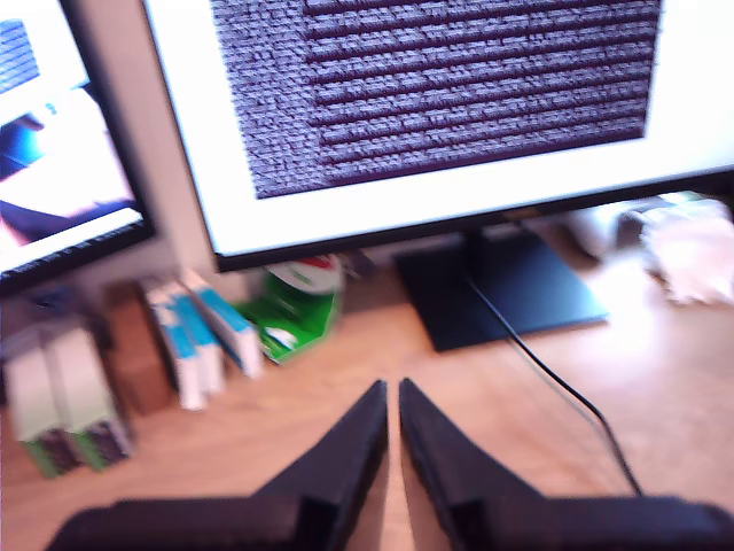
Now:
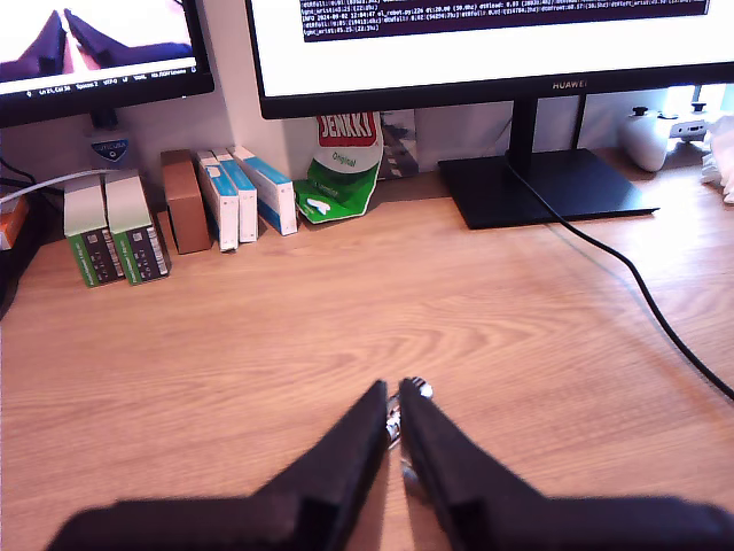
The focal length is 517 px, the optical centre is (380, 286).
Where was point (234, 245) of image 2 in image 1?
[199, 402]
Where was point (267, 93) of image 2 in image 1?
[218, 249]
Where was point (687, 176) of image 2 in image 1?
[630, 258]
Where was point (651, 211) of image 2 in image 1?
[604, 317]
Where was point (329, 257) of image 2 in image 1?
[300, 408]
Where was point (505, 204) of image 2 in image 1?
[466, 318]
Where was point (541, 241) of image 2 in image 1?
[508, 367]
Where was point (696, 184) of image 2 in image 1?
[640, 270]
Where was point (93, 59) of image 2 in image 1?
[22, 234]
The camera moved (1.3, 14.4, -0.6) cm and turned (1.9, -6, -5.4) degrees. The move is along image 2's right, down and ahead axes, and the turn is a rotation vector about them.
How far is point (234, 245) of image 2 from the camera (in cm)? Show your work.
Match in image 1: (199, 402)
Lens distortion: small
Without the rotation = (199, 402) rotated by (-1.9, 6, 5.4) degrees = (246, 402)
Shift in y = 402 - 245 = 157 px
Pixels from centre = 402 - 286 = 116 px
Depth = (focal length · move down - pixels from centre · move ahead) / shift = (517 · 14.4 - 116 · (-0.6)) / 157 = (7444.8 - (-69.6)) / 157 = 7514.4 / 157 = 47.9 cm
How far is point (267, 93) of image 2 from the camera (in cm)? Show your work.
Match in image 1: (218, 249)
Lens distortion: small
Without the rotation = (218, 249) rotated by (-1.9, 6, 5.4) degrees = (279, 255)
Shift in y = 255 - 93 = 162 px
Pixels from centre = 255 - 286 = -31 px
Depth = (focal length · move down - pixels from centre · move ahead) / shift = (517 · 14.4 - (-31) · (-0.6)) / 162 = (7444.8 - 18.6) / 162 = 7426.2 / 162 = 45.8 cm
